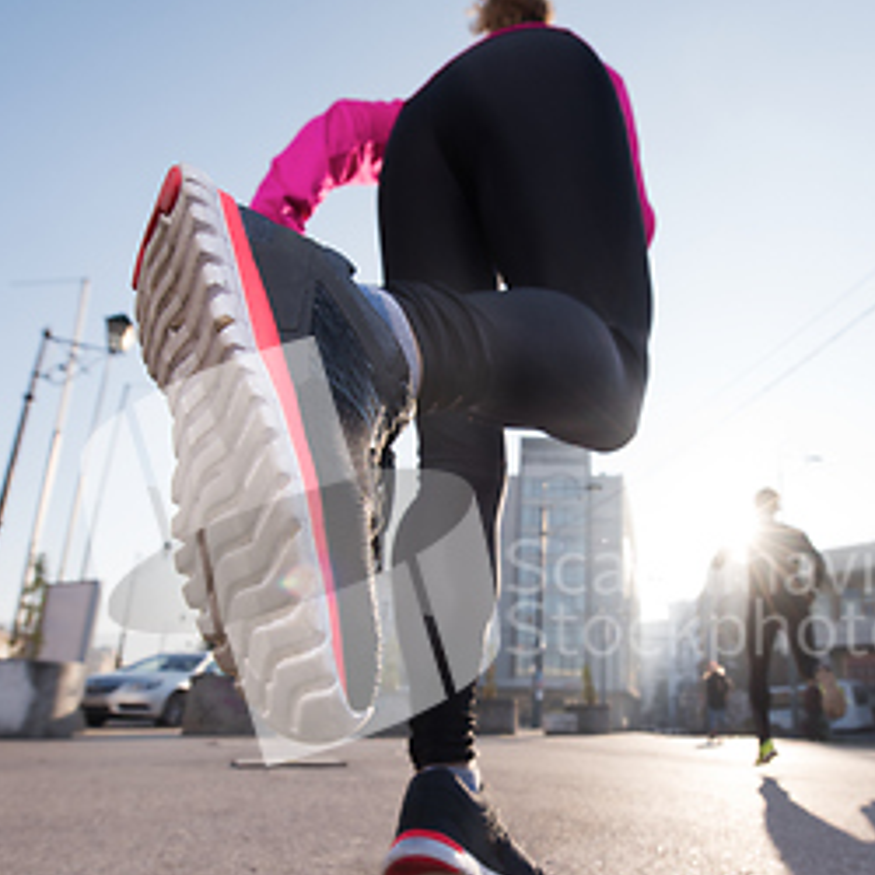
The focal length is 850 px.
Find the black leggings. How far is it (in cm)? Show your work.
Position in the image: (512, 274)
Endpoints: (470, 757), (533, 29)
Span in the image = √((533 − 470)² + (757 − 29)²) = 731 px
True span ≈ 85.0 cm
Depth = focal length × true span / span in the image = 850 × 85.0 / 731 = 98.8 cm
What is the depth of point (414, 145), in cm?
114.8
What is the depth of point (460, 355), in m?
0.767
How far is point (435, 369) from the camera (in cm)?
75.7
